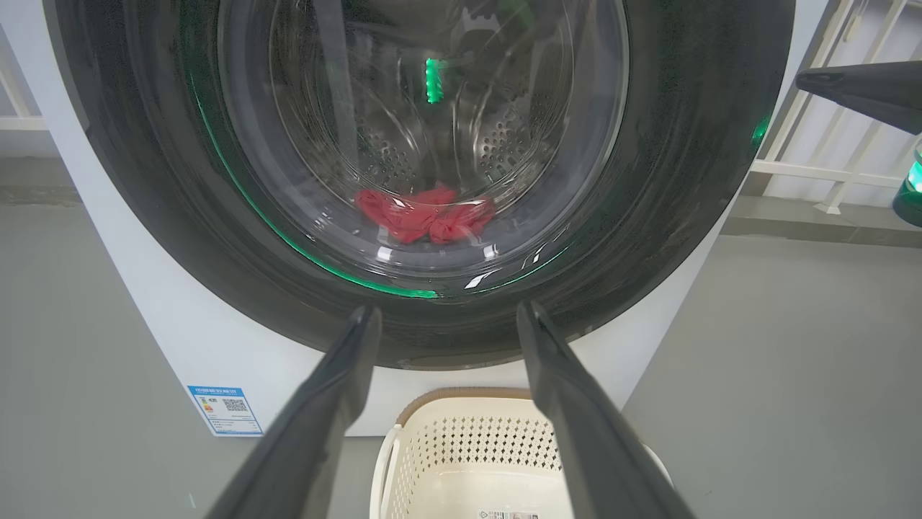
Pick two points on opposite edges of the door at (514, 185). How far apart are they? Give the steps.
True span: about 47.0 cm
Opposite edges: (114, 185), (740, 185)
Span in pixels = 740 - 114 = 626 px
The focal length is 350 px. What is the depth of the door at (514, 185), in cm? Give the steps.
Distance = focal length * true span / span in pixels = 350 * 47.0 / 626 = 26.3 cm
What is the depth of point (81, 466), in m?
0.466
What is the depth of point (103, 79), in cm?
21.0
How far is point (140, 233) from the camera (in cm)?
30.7
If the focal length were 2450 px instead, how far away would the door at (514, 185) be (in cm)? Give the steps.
Distance = focal length * true span / span in pixels = 2450 * 47.0 / 626 = 183.9 cm
